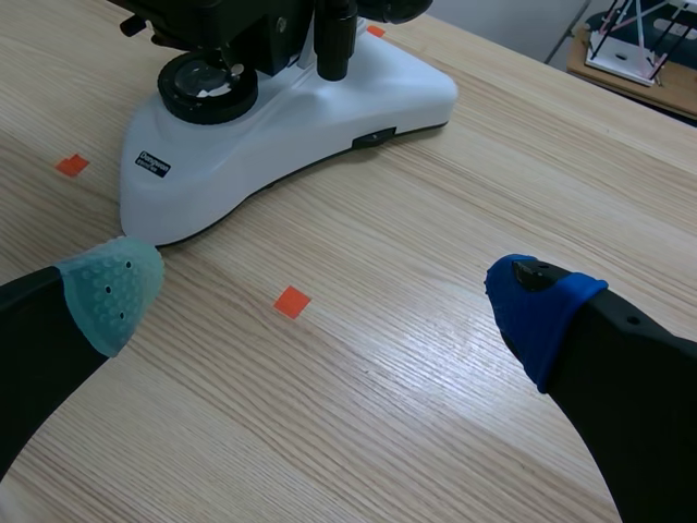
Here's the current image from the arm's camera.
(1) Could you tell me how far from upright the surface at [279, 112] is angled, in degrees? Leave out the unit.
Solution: 49
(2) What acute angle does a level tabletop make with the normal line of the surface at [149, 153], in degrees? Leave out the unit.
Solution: 70
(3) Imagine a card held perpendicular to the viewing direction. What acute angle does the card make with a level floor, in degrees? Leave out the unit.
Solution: 29
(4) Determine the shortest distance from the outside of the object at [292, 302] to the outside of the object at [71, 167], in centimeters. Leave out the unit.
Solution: 19.7
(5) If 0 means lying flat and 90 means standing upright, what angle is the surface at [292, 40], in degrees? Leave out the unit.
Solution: 81
